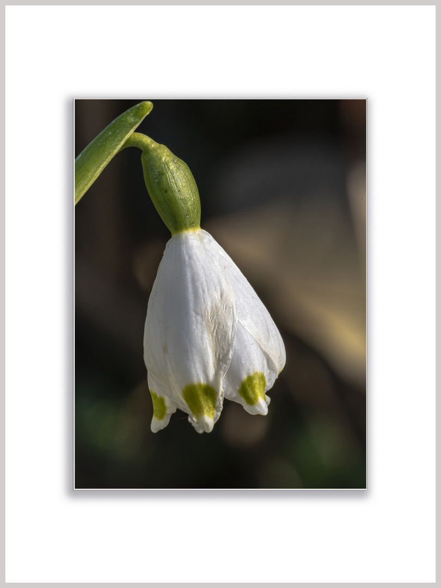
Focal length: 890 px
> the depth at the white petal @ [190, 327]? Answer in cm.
Along the camera's viewing axis, the white petal @ [190, 327] is 10.7 cm out.
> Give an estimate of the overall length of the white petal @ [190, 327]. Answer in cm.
A ruler laid along the white petal @ [190, 327] would read about 2.4 cm.
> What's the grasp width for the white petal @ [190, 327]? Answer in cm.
The white petal @ [190, 327] has a width of 1.1 cm.
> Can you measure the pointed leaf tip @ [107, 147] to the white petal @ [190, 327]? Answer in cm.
The pointed leaf tip @ [107, 147] and the white petal @ [190, 327] sit about 2.6 cm from each other.
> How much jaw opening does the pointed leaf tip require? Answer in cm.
The span of the pointed leaf tip from edge to edge is 0.3 cm.
